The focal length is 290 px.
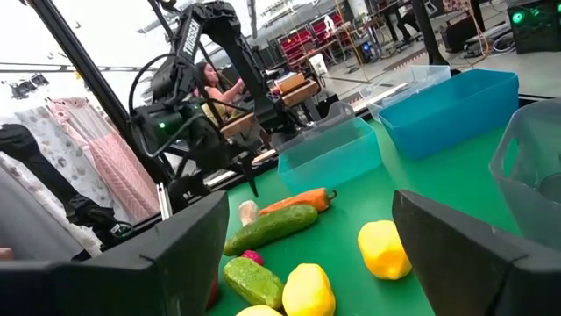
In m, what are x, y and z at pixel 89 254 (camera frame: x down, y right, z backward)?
(1.023, -2.059, -3.080)

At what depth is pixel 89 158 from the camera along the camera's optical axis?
3.381m

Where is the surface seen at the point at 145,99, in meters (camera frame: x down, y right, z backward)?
(-0.092, -0.209, -0.443)

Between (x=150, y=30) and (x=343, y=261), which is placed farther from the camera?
(x=150, y=30)

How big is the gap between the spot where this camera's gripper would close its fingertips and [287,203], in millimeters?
398

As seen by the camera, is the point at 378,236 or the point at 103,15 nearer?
the point at 378,236

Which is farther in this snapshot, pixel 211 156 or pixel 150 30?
pixel 150 30

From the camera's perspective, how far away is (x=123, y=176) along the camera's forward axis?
3446 millimetres

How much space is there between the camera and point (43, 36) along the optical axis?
3.392 metres

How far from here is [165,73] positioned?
466 mm

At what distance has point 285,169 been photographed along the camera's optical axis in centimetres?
62.2

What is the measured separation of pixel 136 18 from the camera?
4193 mm

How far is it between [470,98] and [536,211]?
10.70 inches

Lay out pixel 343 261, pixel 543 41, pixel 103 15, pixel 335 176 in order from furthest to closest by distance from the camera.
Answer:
pixel 103 15
pixel 543 41
pixel 335 176
pixel 343 261

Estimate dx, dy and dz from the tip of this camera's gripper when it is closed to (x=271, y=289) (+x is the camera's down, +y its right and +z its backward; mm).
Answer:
(126, -21, -209)

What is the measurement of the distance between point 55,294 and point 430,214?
0.086 meters

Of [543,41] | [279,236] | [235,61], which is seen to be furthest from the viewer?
[543,41]

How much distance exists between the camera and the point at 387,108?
632 mm

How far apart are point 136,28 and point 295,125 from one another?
177.24 inches

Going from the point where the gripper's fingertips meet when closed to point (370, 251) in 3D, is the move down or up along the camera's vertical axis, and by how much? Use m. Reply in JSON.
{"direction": "down", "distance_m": 0.079}

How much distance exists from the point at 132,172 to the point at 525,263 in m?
4.036

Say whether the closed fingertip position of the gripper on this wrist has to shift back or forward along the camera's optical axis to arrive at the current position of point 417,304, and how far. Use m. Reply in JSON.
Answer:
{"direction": "forward", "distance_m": 0.171}

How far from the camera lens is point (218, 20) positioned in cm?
64.3

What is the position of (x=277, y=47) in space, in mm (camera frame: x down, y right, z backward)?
(-1734, -47, -4474)

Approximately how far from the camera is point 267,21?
14.222 feet

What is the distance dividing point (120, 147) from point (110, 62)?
150.2cm

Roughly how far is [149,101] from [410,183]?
17.32 inches
